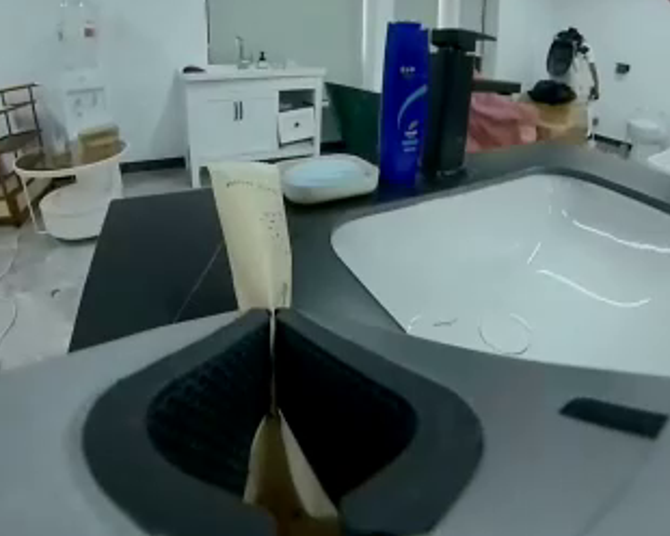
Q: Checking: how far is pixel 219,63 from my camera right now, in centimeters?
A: 214.1 cm
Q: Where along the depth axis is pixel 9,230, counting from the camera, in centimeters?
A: 138.9 cm
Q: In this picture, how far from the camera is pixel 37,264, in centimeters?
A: 127.3 cm
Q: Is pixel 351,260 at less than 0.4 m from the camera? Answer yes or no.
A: yes
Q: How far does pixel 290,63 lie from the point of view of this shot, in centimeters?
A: 238.9 cm
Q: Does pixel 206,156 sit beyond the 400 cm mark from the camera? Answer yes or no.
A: no
